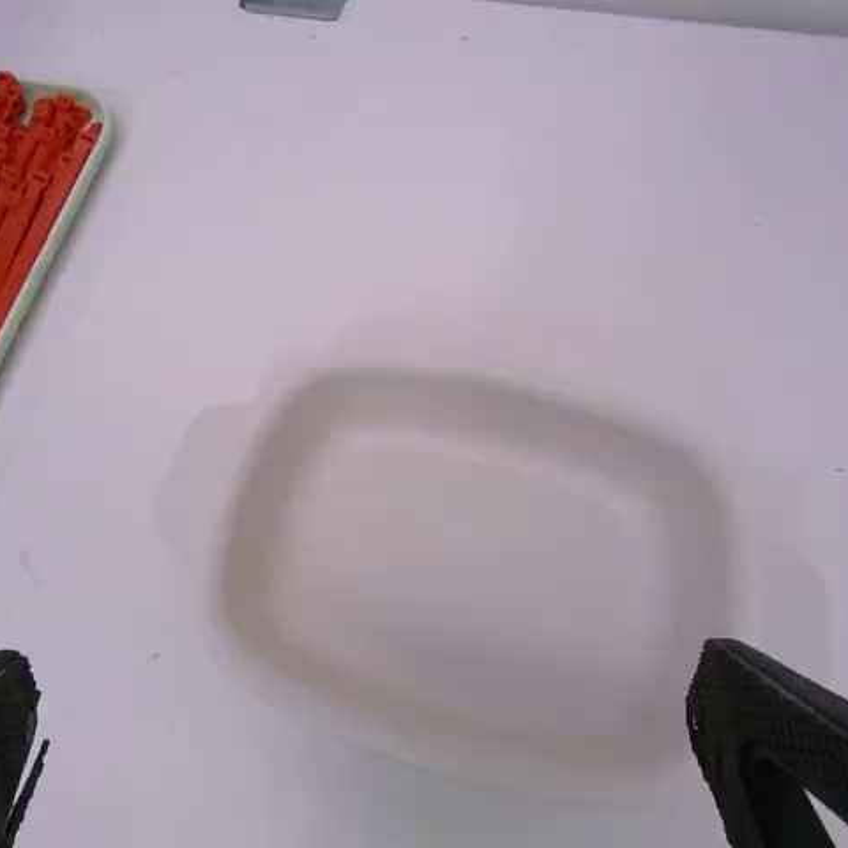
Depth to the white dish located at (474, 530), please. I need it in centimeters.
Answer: 28.8
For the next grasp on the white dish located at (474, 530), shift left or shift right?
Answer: right
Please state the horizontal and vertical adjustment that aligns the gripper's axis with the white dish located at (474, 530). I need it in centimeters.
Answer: right by 4.6 and down by 9.0
